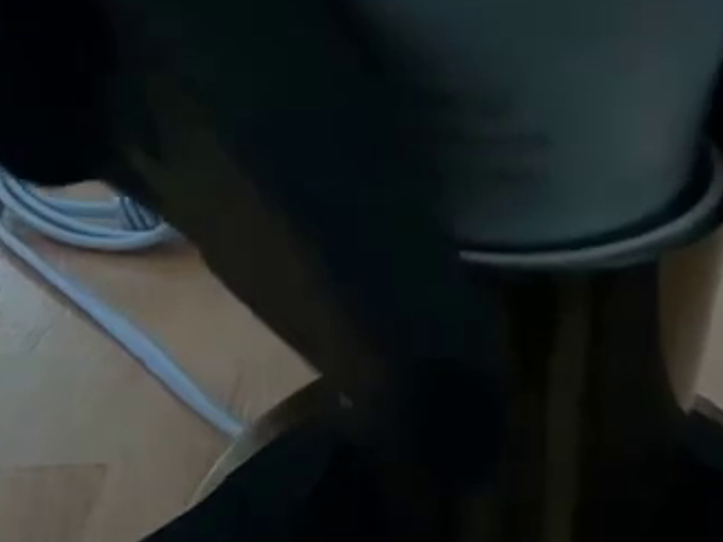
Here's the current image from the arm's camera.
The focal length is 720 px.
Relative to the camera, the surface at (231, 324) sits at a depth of 20.5 cm.
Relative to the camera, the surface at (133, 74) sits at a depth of 5.1 cm.
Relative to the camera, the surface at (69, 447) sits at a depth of 16.8 cm.
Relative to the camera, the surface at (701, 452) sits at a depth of 7.9 cm.
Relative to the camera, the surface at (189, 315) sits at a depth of 21.0 cm.
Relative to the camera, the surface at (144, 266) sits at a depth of 23.4 cm.
